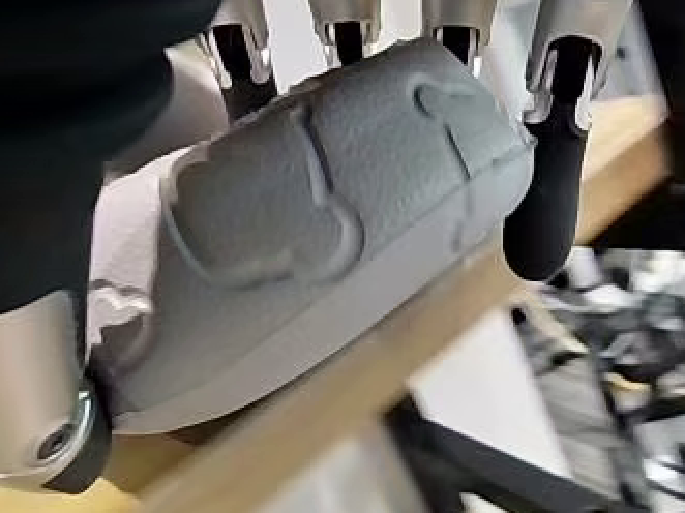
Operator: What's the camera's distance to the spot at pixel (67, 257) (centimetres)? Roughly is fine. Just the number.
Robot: 7
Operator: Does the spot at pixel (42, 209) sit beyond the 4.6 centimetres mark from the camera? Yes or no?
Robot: Yes.
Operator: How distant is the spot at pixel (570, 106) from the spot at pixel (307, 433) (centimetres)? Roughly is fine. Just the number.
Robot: 9
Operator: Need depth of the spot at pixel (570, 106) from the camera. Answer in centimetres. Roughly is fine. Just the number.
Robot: 13
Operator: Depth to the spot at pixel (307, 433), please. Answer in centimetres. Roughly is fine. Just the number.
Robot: 15
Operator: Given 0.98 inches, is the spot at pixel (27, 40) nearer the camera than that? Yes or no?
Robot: No.
